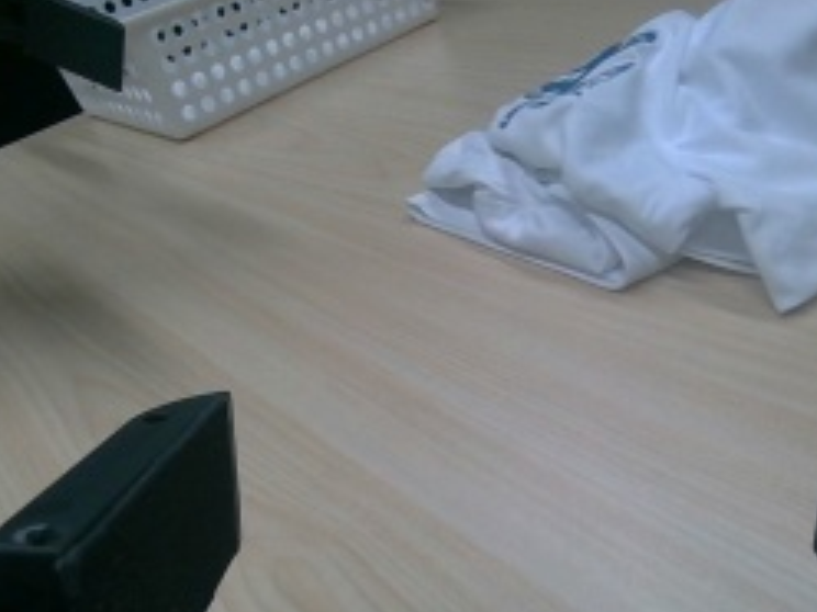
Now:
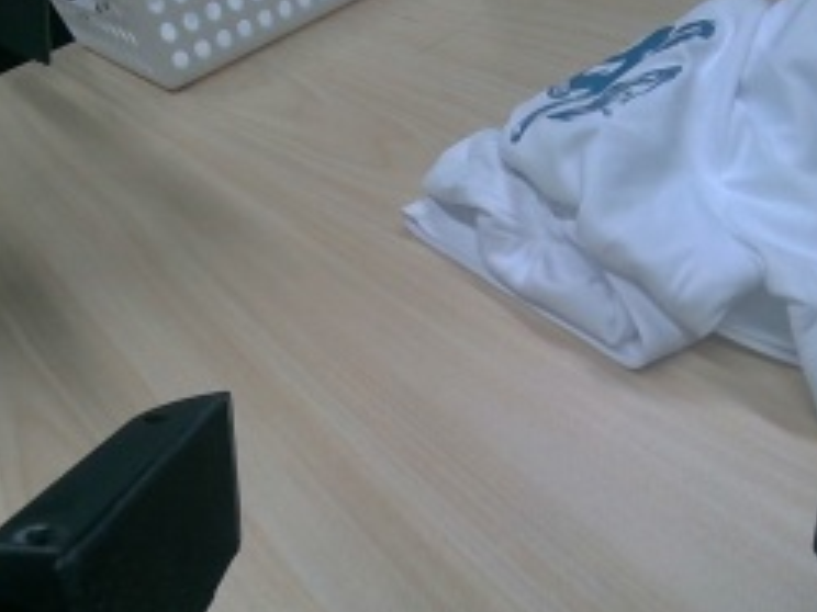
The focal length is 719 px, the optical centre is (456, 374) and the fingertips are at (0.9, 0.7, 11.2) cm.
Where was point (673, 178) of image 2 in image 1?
[635, 143]
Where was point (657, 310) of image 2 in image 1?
[634, 240]
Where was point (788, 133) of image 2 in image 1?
[723, 104]
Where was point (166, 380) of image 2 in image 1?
[217, 346]
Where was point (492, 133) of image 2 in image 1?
[479, 133]
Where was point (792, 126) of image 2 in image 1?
[725, 99]
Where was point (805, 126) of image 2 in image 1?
[736, 97]
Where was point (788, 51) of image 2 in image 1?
[716, 43]
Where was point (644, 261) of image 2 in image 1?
[620, 195]
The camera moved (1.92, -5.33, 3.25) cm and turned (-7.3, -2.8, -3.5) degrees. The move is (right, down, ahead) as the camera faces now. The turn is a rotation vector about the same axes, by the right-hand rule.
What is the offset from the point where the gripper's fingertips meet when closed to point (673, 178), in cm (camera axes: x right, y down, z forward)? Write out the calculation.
Same point in image 1: (635, 143)
Lens distortion: small
Without the rotation = (635, 143) rotated by (7.3, 2.8, 3.5) degrees = (701, 46)
Disparity in y = 46 − 178 = -132 px
Pixels from centre = 46 − 374 = -328 px
Depth = (focal length × move down − pixels from centre × move ahead) ÷ disparity = (719 × (-5.33) − (-328) × 3.25) ÷ (-132) = (-3832.27 − (-1066)) ÷ (-132) = -2766.27 ÷ (-132) = 21.0 cm
Right of the camera = (x − centre x) × depth ÷ focal length = (673 − 456) × 21.0 ÷ 719 = 6.3 cm
Down from the camera = (y − centre y) × depth ÷ focal length = (178 − 374) × 21.0 ÷ 719 = -5.7 cm
From the fingertips = (right, down, depth) − fingertips = (6.3, -5.7, 21.0) − (0.9, 0.7, 11.2) = (5.4, -6.4, 9.8) cm
If I closed now, would that point be between the fingertips? no
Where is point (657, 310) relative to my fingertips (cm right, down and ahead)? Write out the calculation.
Same point in image 1: (634, 240)
Lens distortion: small
Without the rotation = (634, 240) rotated by (7.3, 2.8, 3.5) degrees = (689, 153)
Disparity in y = 153 − 310 = -157 px
Pixels from centre = 153 − 374 = -221 px
Depth = (focal length × move down − pixels from centre × move ahead) ÷ disparity = (719 × (-5.33) − (-221) × 3.25) ÷ (-157) = (-3832.27 − (-718.25)) ÷ (-157) = -3114.02 ÷ (-157) = 19.8 cm
Right of the camera = (x − centre x) × depth ÷ focal length = (657 − 456) × 19.8 ÷ 719 = 5.5 cm
Down from the camera = (y − centre y) × depth ÷ focal length = (310 − 374) × 19.8 ÷ 719 = -1.8 cm
From the fingertips = (right, down, depth) − fingertips = (5.5, -1.8, 19.8) − (0.9, 0.7, 11.2) = (4.6, -2.5, 8.6) cm
If I closed now, would that point be between the fingertips? no
